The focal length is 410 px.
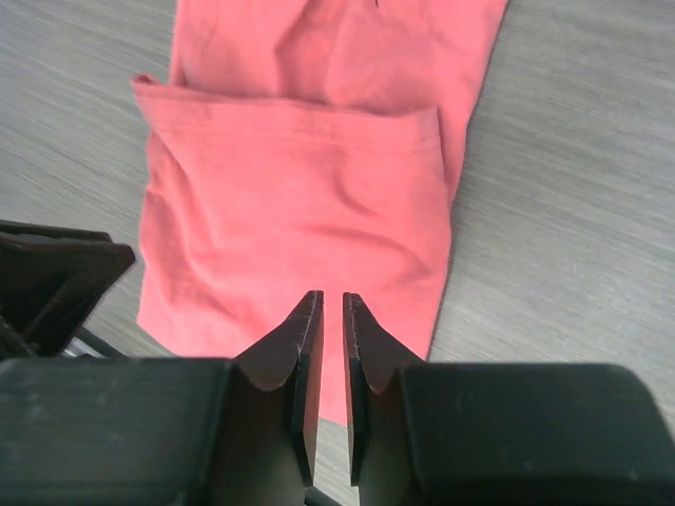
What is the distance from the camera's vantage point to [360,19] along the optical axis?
0.255 m

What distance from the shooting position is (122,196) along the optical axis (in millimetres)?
367

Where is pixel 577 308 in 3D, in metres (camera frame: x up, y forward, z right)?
(-0.034, 0.246, 0.143)

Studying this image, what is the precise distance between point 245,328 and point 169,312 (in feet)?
0.228

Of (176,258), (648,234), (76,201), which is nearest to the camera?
(648,234)

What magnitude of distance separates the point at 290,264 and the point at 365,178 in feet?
0.265

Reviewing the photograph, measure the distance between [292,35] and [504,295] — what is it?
214 mm

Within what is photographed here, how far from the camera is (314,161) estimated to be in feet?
0.889

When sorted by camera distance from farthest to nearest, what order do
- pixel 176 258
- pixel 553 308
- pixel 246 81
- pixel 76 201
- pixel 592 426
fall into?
pixel 76 201 > pixel 176 258 > pixel 246 81 > pixel 553 308 > pixel 592 426

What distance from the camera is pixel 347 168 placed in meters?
0.264

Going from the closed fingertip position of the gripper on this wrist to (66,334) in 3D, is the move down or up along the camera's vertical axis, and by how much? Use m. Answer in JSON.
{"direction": "down", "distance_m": 0.023}

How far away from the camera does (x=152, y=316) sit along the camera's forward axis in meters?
0.349

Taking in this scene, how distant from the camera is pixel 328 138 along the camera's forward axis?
0.264m

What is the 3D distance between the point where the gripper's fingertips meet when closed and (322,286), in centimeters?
13.8

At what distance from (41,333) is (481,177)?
9.95 inches

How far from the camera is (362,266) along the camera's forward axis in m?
0.275

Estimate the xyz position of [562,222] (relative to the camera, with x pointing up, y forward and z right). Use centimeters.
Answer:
(1.7, 24.1, 13.1)

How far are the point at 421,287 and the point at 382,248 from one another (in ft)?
0.117

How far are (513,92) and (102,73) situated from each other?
329 millimetres

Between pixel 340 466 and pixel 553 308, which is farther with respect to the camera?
pixel 340 466

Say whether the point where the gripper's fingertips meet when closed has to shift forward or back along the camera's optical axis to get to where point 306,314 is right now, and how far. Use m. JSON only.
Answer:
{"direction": "back", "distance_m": 0.034}

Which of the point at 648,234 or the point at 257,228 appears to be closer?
the point at 648,234

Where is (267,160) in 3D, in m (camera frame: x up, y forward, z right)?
(0.062, 0.280, -0.049)

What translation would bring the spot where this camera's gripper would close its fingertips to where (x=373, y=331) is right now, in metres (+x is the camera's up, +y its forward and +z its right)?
(-0.002, -0.047, 0.011)

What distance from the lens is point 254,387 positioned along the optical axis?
0.043 metres

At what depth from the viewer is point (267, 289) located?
11.86 inches

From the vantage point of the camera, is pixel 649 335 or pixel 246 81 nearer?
pixel 649 335
